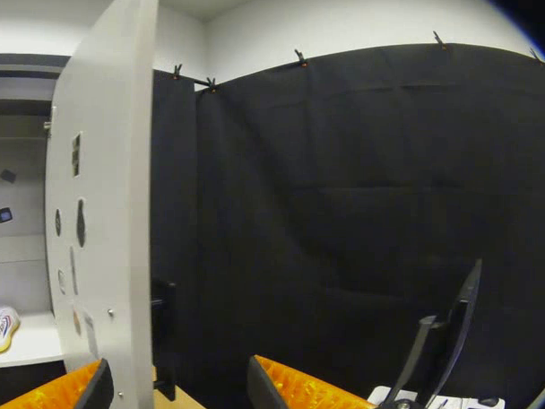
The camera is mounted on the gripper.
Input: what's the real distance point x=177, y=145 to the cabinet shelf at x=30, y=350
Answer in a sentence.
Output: I'd say 98.3 centimetres.
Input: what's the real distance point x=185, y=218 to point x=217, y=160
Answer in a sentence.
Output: I'd say 30.8 centimetres.
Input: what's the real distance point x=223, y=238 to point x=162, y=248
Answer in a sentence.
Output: I'd say 25.2 centimetres.
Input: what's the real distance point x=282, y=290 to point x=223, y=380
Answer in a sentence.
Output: I'd say 60.3 centimetres.
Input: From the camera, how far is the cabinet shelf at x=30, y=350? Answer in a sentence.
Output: I'd estimate 34.3 centimetres.
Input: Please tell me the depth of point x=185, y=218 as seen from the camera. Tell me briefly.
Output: Depth: 113.9 centimetres.
